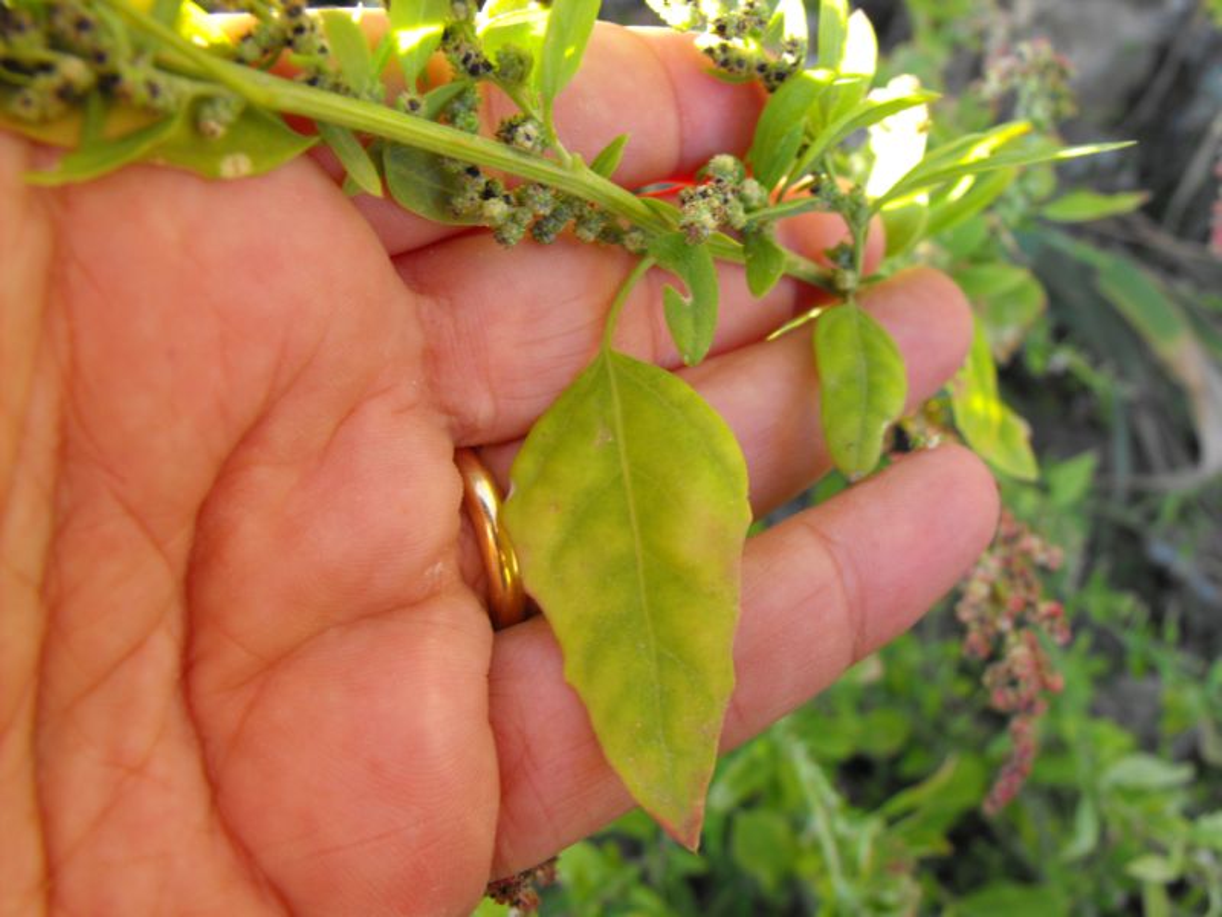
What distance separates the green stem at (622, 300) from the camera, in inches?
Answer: 7.2 in.
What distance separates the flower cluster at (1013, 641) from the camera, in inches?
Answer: 8.0 in.
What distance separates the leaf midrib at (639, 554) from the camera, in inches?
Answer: 7.0 in.
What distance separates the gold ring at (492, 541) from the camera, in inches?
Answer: 7.4 in.
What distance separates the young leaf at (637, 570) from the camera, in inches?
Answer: 7.0 in.
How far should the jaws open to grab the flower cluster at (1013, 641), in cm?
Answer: 1.2 cm.
